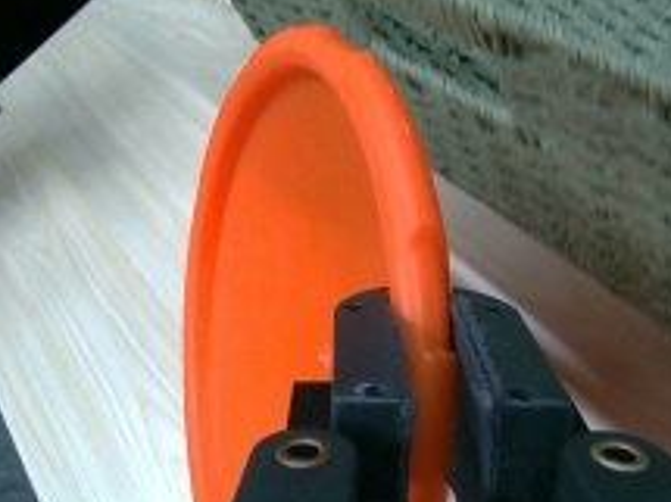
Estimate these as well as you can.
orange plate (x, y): column 301, row 247
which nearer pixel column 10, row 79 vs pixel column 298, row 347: Pixel column 298, row 347.
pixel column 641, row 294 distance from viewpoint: 237 millimetres.
